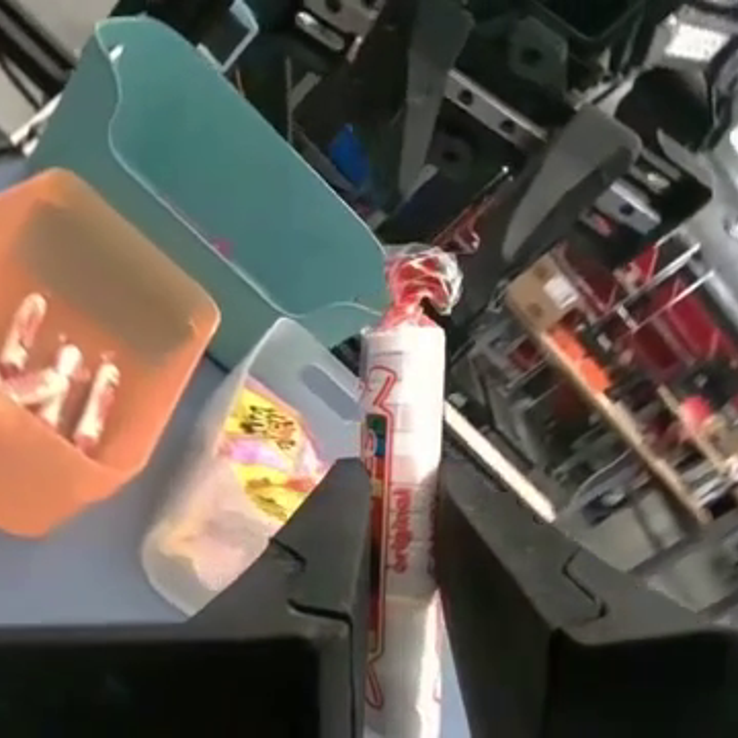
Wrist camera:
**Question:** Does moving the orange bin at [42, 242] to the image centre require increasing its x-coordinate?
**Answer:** yes

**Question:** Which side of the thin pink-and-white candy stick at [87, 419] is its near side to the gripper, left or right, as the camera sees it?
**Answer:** right

